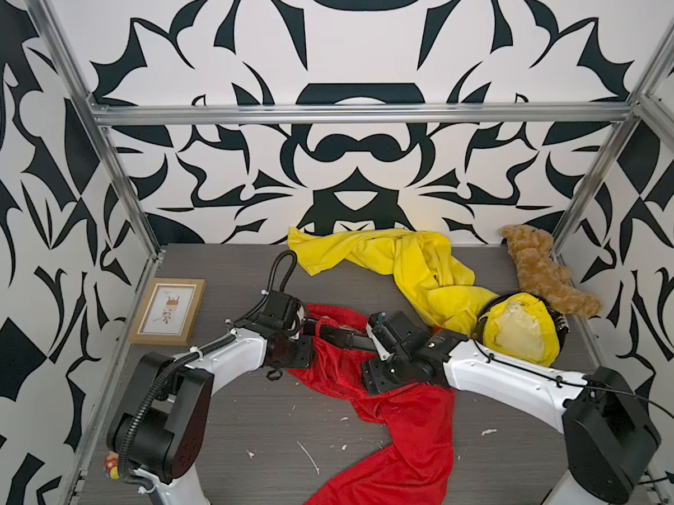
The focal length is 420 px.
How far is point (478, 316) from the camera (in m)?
1.01
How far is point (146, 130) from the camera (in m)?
0.98
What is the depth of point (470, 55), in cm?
86.3
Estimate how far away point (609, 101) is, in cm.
94.2
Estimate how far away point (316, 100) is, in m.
0.94
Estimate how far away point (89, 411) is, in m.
0.97
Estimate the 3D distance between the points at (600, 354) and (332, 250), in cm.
74.3
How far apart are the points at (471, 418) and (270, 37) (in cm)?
87.1
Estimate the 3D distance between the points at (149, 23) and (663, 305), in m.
1.16
